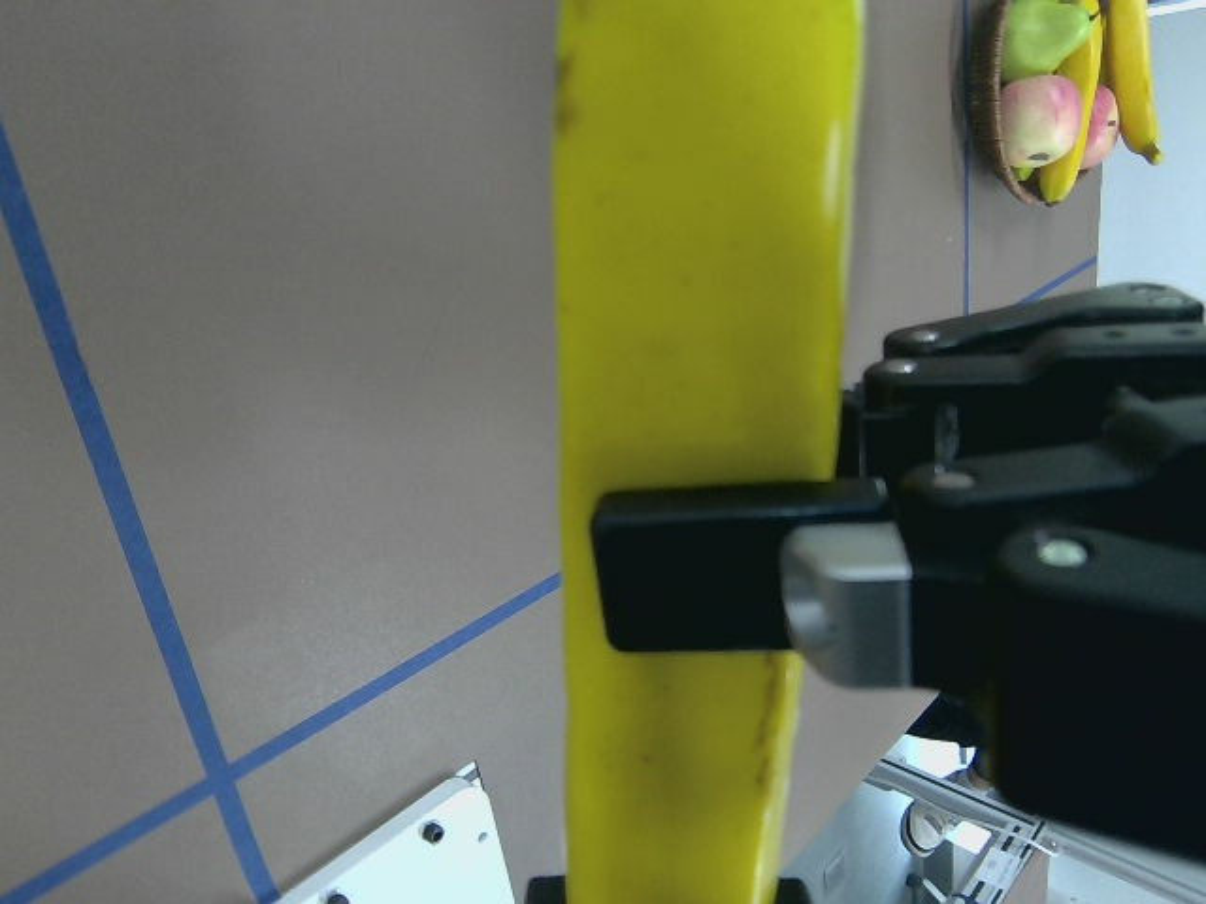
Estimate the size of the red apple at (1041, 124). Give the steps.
True size ≈ 7.9 cm
Edge pixels: (1041, 76), (1041, 164)
Apparent size = 164 - 76 = 88 px
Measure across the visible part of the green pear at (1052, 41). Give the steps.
True size ≈ 6.7 cm
Edge pixels: (1005, 41), (1084, 41)
Apparent size = 1084 - 1005 = 79 px
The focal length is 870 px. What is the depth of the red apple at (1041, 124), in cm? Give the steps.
Depth = focal length · true size / apparent size = 870 · 7.9 / 88 = 78.1 cm
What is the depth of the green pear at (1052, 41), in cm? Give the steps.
Depth = focal length · true size / apparent size = 870 · 6.7 / 79 = 73.8 cm
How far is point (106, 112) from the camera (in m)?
0.335
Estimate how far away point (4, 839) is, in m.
0.350
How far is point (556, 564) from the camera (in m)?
0.544
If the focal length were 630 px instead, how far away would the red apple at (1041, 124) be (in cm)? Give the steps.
Depth = focal length · true size / apparent size = 630 · 7.9 / 88 = 56.6 cm
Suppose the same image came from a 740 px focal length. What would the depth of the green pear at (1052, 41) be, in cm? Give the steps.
Depth = focal length · true size / apparent size = 740 · 6.7 / 79 = 62.8 cm
